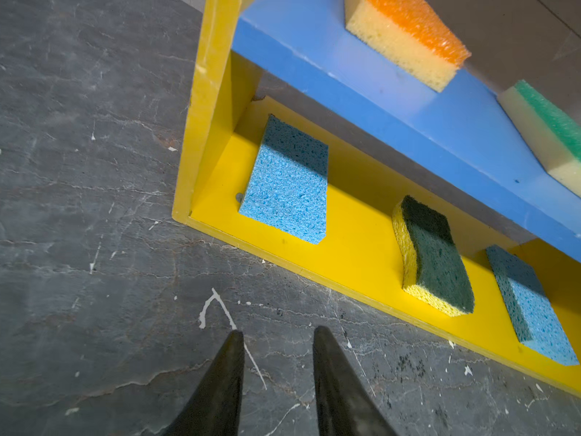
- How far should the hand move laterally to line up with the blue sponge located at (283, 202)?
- 0.4 cm right.
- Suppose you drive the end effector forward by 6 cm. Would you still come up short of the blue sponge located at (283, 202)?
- Yes.
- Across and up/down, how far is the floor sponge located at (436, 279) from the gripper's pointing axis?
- 15.0 cm right, 7.4 cm down.
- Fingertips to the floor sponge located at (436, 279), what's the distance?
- 20.5 cm.
